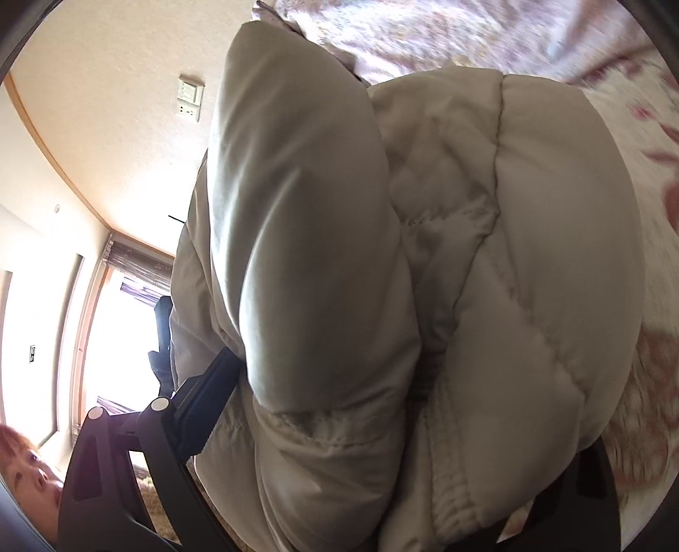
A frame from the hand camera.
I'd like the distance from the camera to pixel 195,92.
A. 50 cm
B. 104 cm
A. 50 cm
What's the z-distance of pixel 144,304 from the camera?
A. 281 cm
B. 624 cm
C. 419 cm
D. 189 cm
A. 281 cm
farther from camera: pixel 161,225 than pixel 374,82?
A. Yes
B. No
A. Yes
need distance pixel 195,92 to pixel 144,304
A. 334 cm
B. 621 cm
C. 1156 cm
A. 334 cm
